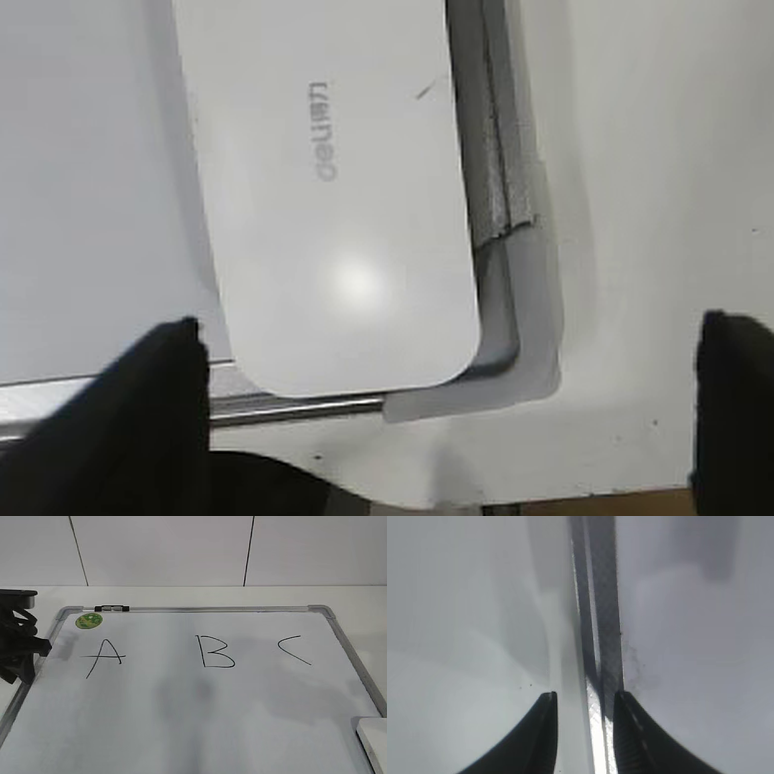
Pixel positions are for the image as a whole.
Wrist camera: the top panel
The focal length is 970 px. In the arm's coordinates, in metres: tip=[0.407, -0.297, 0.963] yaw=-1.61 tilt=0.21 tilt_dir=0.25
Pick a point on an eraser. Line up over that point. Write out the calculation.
Eraser: at (323, 190)
Going straight down, the gripper lands at: (466, 186)
Offset right in the image ≈ -0.033 m
Offset up in the image ≈ -0.001 m
Image right, in the arm's axes = (cos(yaw), sin(yaw)) = (cos(-1.61), sin(-1.61)) = (-0.039, -0.999)
Image up, in the arm's axes = (-sin(yaw), cos(yaw)) = (0.999, -0.039)
Move = offset right × image right + offset up × image up = -0.033 × (-0.039, -0.999) + (-0.001) × (0.999, -0.039) = (0.000, 0.033) m
Goal = tip + move = (0.407, -0.297) + (0.000, 0.033) = (0.407, -0.264) m
Length of the move = √(0.000² + 0.033²) = 0.033 m
Lined up before moving (within 0.02 m)? 0.033 ≥ 0.02, so no
